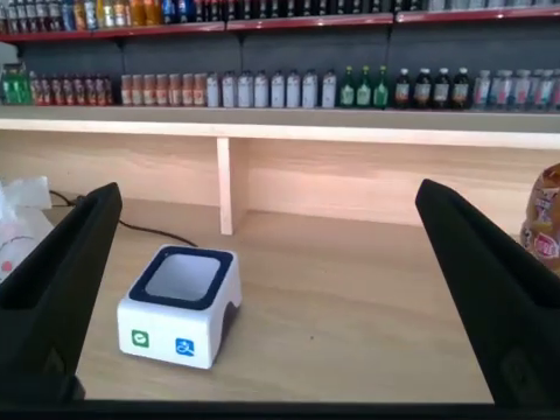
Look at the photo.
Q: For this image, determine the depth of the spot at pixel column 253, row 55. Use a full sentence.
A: The z-distance from the camera to the spot at pixel column 253, row 55 is 2.01 m.
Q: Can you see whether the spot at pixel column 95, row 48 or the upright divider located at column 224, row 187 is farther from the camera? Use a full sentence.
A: Between the spot at pixel column 95, row 48 and the upright divider located at column 224, row 187, the object deeper in the scene is the spot at pixel column 95, row 48.
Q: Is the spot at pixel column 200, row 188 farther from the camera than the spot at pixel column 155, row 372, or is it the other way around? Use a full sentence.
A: Checking the spot at pixel column 200, row 188 against the spot at pixel column 155, row 372, the farther from the camera turns out to be the spot at pixel column 200, row 188.
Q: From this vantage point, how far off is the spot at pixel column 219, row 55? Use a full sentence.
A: Looking through the camera, the spot at pixel column 219, row 55 is about 2.04 m away.
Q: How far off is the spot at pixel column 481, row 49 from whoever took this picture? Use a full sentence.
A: The camera is separated from the spot at pixel column 481, row 49 by 1.76 m.
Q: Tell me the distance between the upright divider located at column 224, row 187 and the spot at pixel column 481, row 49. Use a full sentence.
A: Measured in 3D, the distance from the upright divider located at column 224, row 187 to the spot at pixel column 481, row 49 is 1.73 m.
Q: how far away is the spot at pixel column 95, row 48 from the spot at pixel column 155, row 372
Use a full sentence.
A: The real-world distance between the spot at pixel column 155, row 372 and the spot at pixel column 95, row 48 is approximately 2.36 m.
